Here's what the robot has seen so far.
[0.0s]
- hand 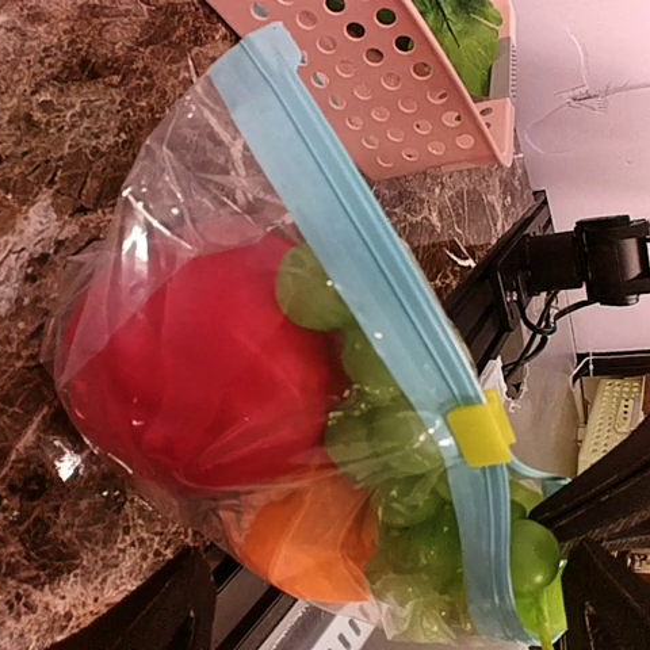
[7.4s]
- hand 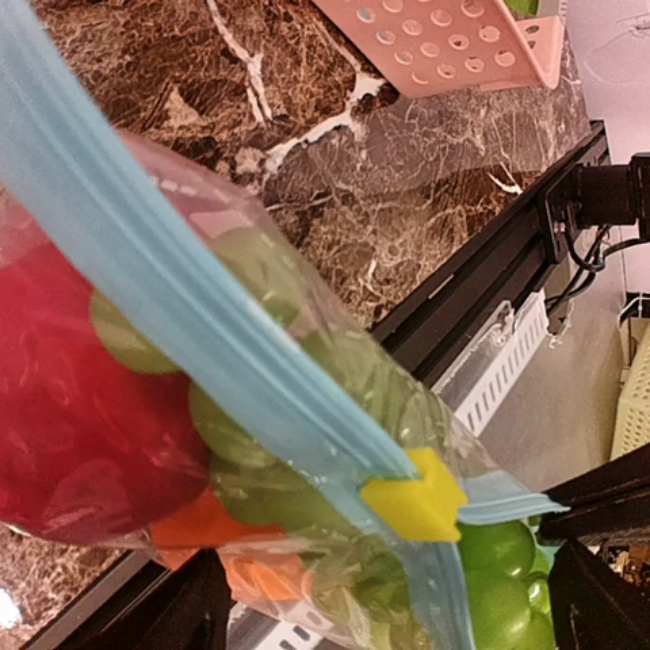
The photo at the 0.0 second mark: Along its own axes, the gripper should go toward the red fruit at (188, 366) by 4.1 centimetres left and 4.4 centimetres up.
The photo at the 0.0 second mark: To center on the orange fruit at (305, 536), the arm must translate left.
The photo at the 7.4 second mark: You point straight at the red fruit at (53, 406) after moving 5.2 centimetres left and 5.2 centimetres up.
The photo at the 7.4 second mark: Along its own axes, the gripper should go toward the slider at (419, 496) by 0.3 centimetres right and 3.9 centimetres up.
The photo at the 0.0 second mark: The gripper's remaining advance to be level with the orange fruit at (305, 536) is 1.3 centimetres.
